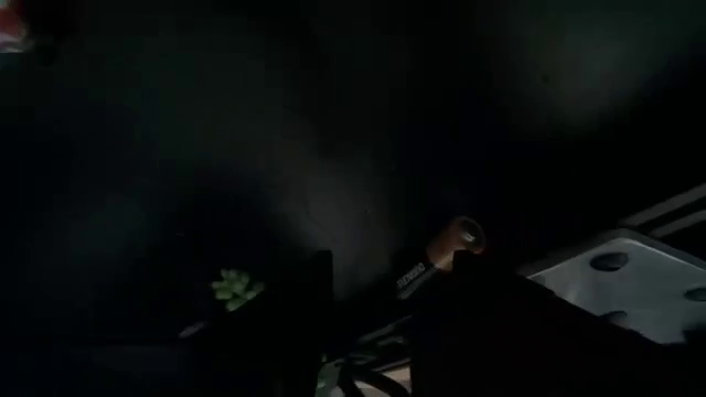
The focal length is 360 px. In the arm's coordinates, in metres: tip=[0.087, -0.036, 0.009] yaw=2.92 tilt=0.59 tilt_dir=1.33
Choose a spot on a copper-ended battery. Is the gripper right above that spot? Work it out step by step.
Copper-ended battery: pixel (440, 256)
Spot straight below the gripper: (388, 204)
Offset right in the picture ≈ 0.019 m
Offset up in the picture ≈ -0.017 m
Picture right, in the arm's axes = (cos(yaw), sin(yaw)) = (cos(2.92), sin(2.92)) = (-0.976, 0.220)
Picture up, in the arm's axes = (-sin(yaw), cos(yaw)) = (-0.220, -0.976)
Move = offset right · picture right + offset up · picture up = 0.019 · (-0.976, 0.220) + (-0.017) · (-0.220, -0.976) = (-0.015, 0.021) m
New position = tip + move = (0.087, -0.036) + (-0.015, 0.021) = (0.072, -0.015) m
Length of the move = √((-0.015)² + 0.021²) = 0.026 m
Lined up (within 0.02 m)? 0.026 ≥ 0.02, so no
